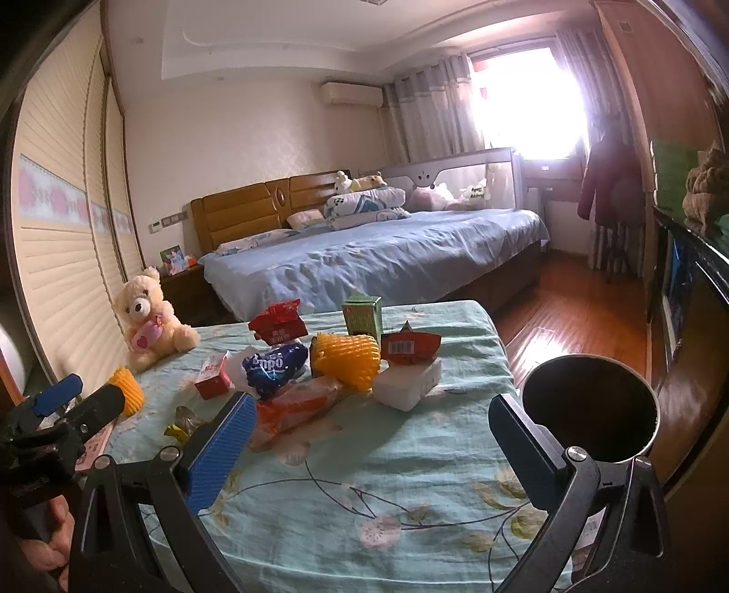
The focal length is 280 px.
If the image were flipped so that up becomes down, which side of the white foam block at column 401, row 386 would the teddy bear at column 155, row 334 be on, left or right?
Left.
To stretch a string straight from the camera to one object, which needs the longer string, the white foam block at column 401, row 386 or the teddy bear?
The teddy bear.
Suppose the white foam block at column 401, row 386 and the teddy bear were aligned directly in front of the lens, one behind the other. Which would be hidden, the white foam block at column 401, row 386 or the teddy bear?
The teddy bear.
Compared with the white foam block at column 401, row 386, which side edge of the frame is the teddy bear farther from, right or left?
Right.
